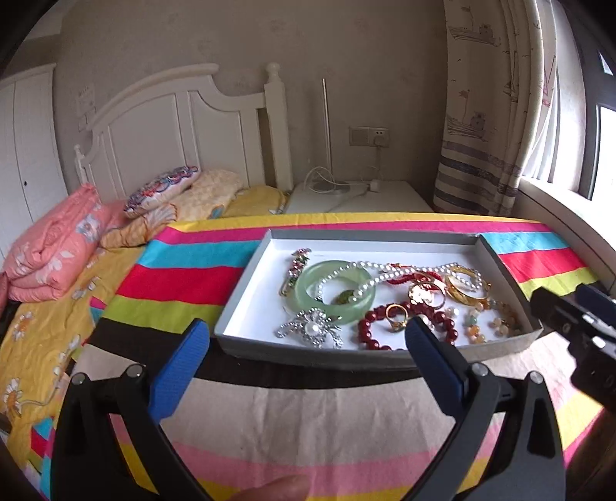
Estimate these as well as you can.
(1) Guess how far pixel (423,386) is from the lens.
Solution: 146 millimetres
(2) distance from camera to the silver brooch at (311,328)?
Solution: 182 millimetres
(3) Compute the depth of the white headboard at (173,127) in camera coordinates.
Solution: 900 millimetres
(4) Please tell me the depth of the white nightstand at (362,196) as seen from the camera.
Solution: 843 millimetres
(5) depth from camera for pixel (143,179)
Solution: 1060 millimetres
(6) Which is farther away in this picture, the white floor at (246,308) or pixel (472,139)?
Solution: pixel (472,139)
